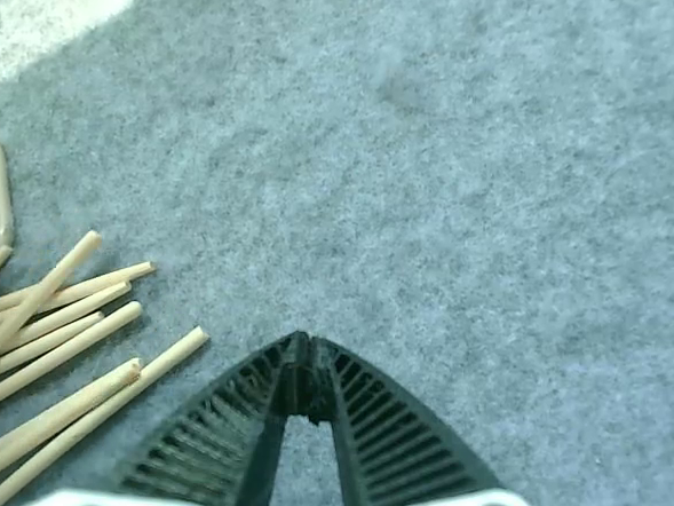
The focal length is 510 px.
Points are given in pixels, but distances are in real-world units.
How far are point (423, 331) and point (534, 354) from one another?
32 mm

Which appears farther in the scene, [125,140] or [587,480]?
[125,140]

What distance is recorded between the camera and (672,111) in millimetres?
163

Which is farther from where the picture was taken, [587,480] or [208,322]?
[208,322]

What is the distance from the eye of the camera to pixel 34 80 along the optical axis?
9.56 inches

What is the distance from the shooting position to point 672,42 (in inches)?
6.71

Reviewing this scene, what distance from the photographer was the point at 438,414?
15.0 centimetres

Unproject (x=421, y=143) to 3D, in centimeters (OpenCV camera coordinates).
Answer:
(3.0, -3.9, 18.1)

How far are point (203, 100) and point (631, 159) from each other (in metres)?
0.16

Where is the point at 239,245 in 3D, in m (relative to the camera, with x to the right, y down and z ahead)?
(-0.035, -0.003, 0.186)

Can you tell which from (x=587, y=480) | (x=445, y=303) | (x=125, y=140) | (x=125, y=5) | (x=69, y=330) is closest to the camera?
(x=587, y=480)

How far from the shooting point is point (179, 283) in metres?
0.19

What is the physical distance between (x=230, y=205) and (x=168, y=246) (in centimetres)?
2.8

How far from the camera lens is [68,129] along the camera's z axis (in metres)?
0.23

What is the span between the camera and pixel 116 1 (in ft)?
0.81

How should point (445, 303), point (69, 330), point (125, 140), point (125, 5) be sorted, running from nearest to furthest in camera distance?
point (445, 303)
point (69, 330)
point (125, 140)
point (125, 5)

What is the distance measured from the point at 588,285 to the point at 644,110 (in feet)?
0.20

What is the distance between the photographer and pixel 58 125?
229mm

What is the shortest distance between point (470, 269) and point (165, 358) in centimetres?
10.5

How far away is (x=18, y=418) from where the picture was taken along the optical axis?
0.603 feet

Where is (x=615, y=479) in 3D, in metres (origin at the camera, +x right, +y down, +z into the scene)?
(0.072, 0.059, 0.134)

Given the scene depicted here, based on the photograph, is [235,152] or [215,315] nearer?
[215,315]

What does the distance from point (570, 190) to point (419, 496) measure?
11.8 cm
